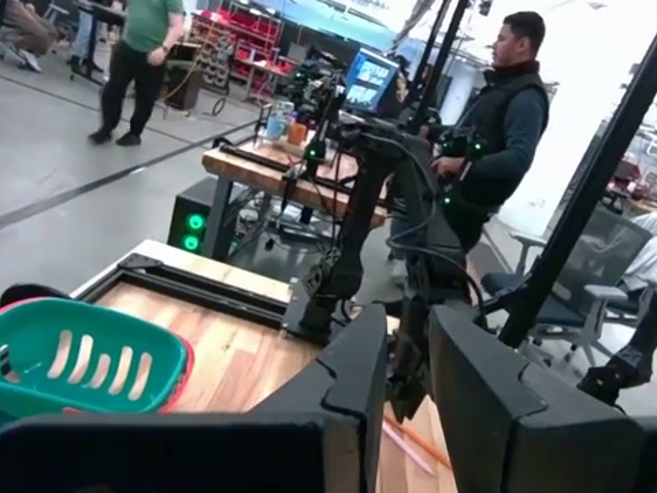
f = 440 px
Between the point at (x=11, y=171) and the point at (x=311, y=23), which is nearer the lens? point at (x=11, y=171)
Report the depth value at the point at (x=607, y=299). Give it in m. Leave out the unit. 2.27
What's the depth of the point at (x=252, y=148) in this frame? Give it in m. Leave out the unit. 2.08
Does the point at (x=107, y=230) lie farther from the camera than the point at (x=32, y=278)? Yes.
For this image, determine the depth of the point at (x=539, y=403). Give it in m. Leave out the unit. 0.06
Estimate the distance that separates the point at (x=252, y=148) and the point at (x=11, y=171). Give it in m. Leave out the unit. 1.97
